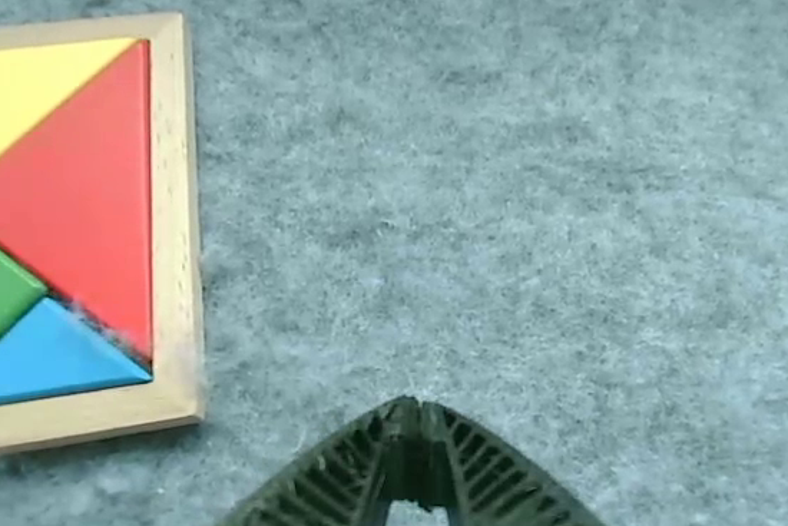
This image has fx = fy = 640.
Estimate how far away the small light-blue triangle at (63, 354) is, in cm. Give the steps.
Actual size ≈ 2.3 cm
Opposite edges: (55, 301), (69, 393)
Apparent size = √((69 - 55)² + (393 - 301)²) = 93 px
Depth = focal length × actual size / apparent size = 640 × 2.3 / 93 = 15.8 cm
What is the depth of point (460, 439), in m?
0.114
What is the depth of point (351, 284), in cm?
17.0
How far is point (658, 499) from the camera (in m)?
0.154
